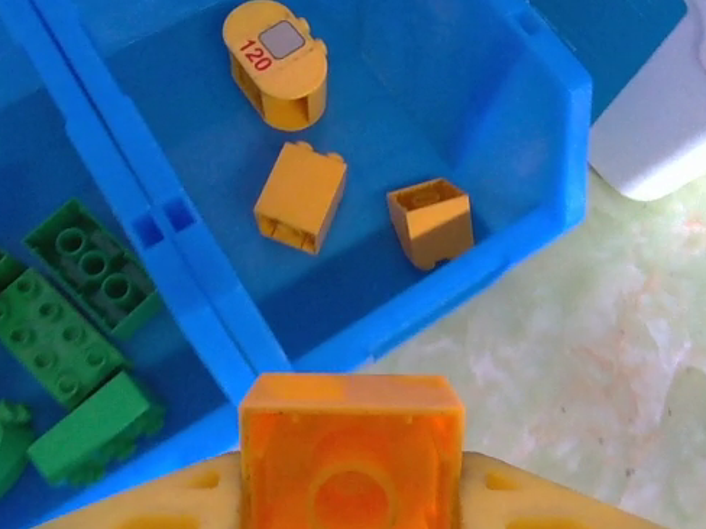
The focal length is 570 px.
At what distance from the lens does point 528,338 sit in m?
0.29

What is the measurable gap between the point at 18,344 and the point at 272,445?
21.5cm

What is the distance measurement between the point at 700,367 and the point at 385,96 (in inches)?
8.57

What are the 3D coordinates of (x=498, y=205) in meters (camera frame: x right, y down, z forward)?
(0.071, -0.029, 0.280)

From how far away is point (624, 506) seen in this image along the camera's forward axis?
266 mm

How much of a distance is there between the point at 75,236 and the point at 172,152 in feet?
0.23

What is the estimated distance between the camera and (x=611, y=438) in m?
0.28

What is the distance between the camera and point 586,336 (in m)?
0.29

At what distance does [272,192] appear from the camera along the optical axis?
264mm

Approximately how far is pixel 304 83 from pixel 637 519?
0.25 m

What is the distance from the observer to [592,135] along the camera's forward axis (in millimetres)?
292

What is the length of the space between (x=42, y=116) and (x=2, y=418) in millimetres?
161

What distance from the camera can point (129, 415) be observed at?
23.1 centimetres

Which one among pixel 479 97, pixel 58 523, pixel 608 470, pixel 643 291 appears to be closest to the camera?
pixel 58 523

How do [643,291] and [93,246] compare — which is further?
[643,291]

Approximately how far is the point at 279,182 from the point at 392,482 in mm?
204

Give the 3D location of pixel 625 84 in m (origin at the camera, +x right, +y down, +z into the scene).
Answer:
(0.121, -0.080, 0.254)

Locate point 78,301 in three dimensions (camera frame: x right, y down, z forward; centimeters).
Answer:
(-12.4, 1.7, 25.4)

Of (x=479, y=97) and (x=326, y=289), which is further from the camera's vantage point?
(x=326, y=289)

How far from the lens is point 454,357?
282mm

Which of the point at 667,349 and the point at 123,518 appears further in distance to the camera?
the point at 667,349

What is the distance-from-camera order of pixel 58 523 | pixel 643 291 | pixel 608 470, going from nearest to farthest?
pixel 58 523 → pixel 608 470 → pixel 643 291

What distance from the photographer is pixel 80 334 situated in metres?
0.25
